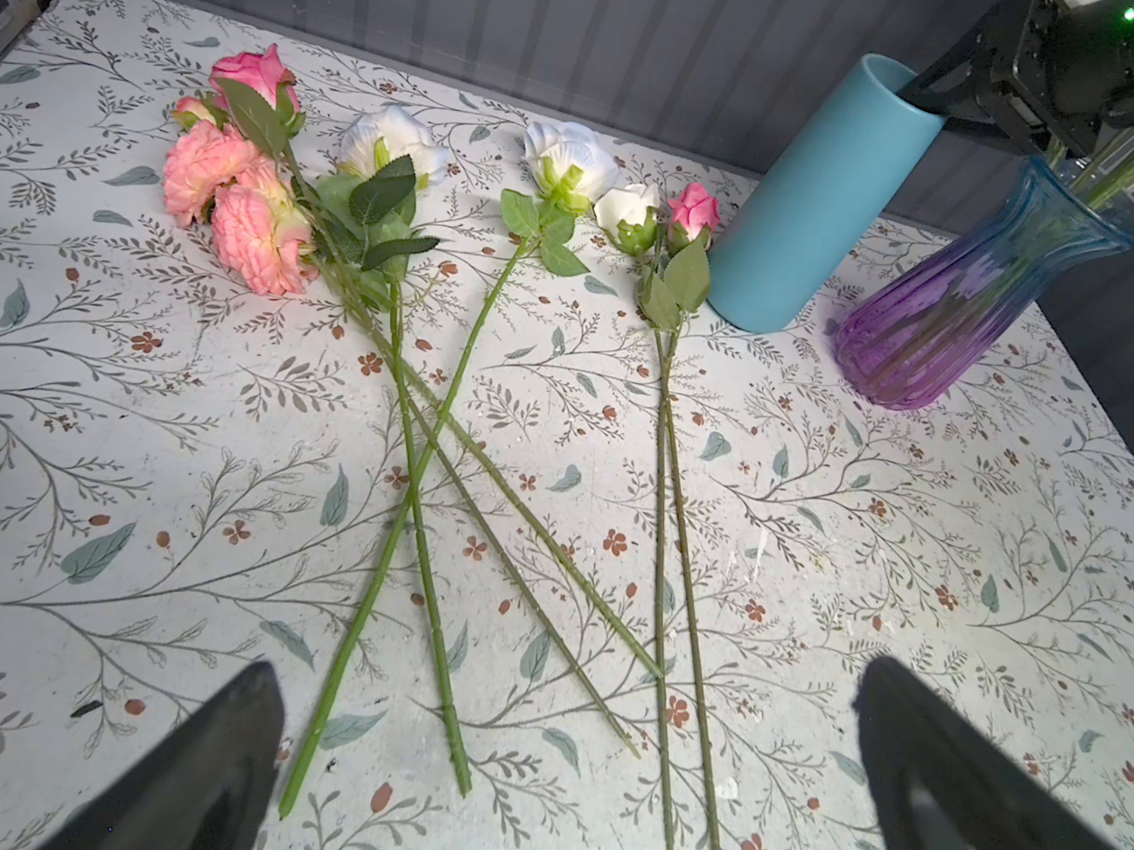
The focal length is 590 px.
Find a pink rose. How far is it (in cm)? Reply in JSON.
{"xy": [210, 153], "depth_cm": 37.5}
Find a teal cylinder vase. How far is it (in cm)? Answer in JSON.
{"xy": [845, 164], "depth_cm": 43.2}
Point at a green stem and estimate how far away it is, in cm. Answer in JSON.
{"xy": [414, 489], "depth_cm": 34.1}
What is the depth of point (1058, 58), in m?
0.339
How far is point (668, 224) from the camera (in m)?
0.549
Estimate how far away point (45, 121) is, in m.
0.411
